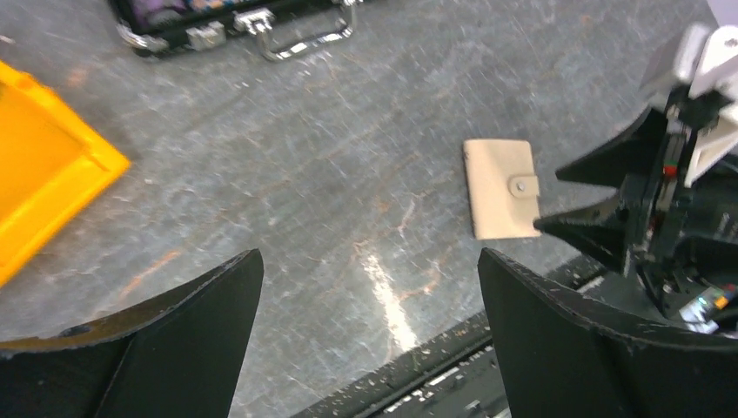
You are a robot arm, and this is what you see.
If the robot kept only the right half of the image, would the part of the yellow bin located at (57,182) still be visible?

no

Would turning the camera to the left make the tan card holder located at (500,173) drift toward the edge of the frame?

yes

